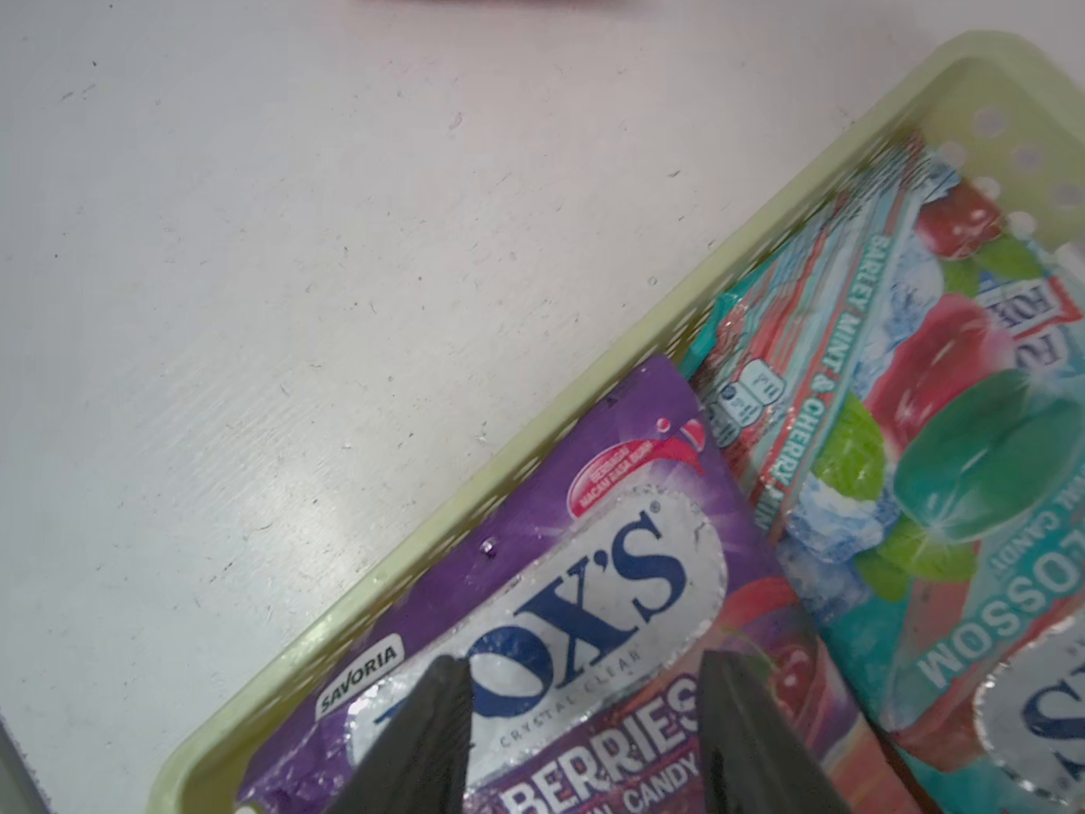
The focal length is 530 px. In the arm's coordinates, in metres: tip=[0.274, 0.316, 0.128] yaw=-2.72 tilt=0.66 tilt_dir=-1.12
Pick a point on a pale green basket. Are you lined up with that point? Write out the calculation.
Pale green basket: at (984, 97)
Spot straight below the gripper: (568, 617)
Gap right in the image ≈ 0.115 m
Gap up in the image ≈ 0.130 m
Image right, in the arm's axes = (cos(yaw), sin(yaw)) = (cos(-2.72), sin(-2.72)) = (-0.912, -0.409)
Image up, in the arm's axes = (-sin(yaw), cos(yaw)) = (0.409, -0.912)
Move = gap right · image right + gap up · image up = 0.115 · (-0.912, -0.409) + 0.130 · (0.409, -0.912) = (-0.052, -0.166) m
New position = tip + move = (0.274, 0.316) + (-0.052, -0.166) = (0.222, 0.150) m
Length of the move = √((-0.052)² + (-0.166)²) = 0.174 m
Lined up (within 0.02 m)? 0.174 ≥ 0.02, so no
